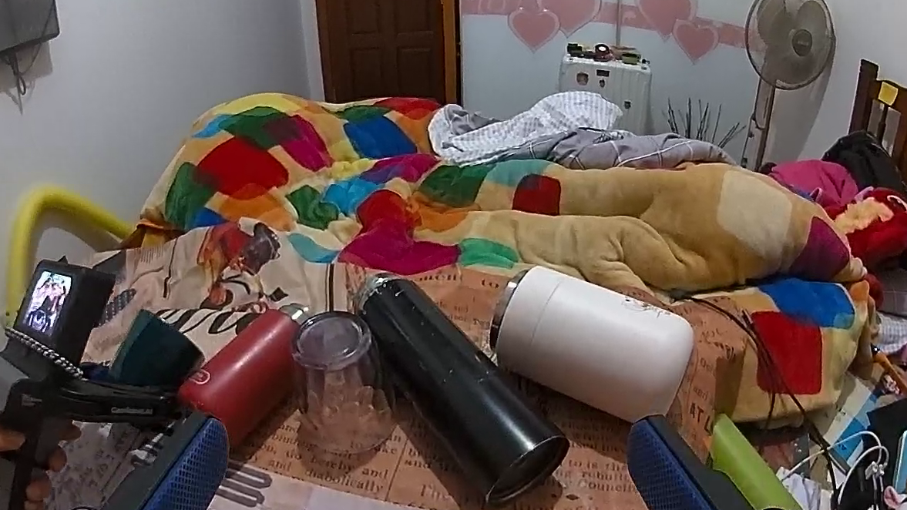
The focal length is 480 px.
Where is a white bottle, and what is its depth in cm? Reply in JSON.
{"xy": [598, 346], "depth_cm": 29.4}
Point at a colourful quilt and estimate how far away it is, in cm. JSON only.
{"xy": [350, 182], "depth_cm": 92.8}
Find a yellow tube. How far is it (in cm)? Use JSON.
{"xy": [41, 199], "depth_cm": 104.0}
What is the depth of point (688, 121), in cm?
182.3
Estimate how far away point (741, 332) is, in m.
0.48
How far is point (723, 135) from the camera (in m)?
1.79
